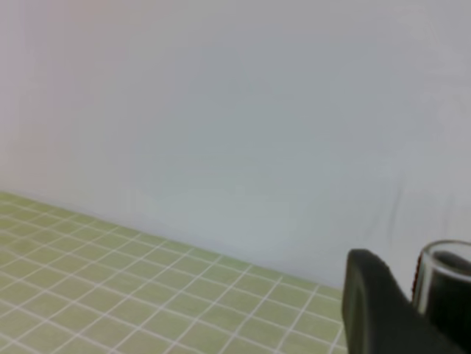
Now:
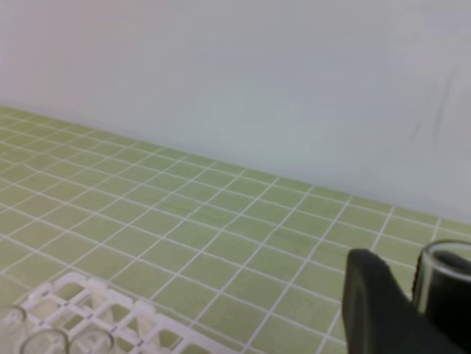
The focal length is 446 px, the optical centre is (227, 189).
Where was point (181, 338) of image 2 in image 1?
out of view
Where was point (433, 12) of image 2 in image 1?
[382, 130]
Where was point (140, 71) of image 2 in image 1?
[124, 163]
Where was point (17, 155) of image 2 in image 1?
[0, 239]
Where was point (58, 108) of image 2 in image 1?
[43, 192]
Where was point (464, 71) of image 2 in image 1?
[411, 179]
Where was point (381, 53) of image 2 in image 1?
[339, 161]
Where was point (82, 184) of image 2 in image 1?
[62, 271]
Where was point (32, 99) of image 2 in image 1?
[18, 183]
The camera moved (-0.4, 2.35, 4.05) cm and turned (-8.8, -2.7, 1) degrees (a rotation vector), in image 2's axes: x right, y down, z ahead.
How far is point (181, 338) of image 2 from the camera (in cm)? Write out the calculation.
Same point in image 1: out of view, so can't triangulate
Estimated depth ≈ 32.5 cm
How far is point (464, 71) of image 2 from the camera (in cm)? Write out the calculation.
Same point in image 1: (411, 179)
Lens distortion: small
Corrected for the turn = (411, 179) rotated by (8.8, 2.7, -1) degrees = (439, 105)
Disparity in y = 105 - 71 = 34 px
Pixels from centre = 105 - 189 = -84 px
Depth = (focal length · move down - pixels from centre · move ahead) / disparity = (446 · 2.35 - (-84) · 4.05) / 34 = (1048.1 - (-340.2)) / 34 = 1388.3 / 34 = 40.8 cm
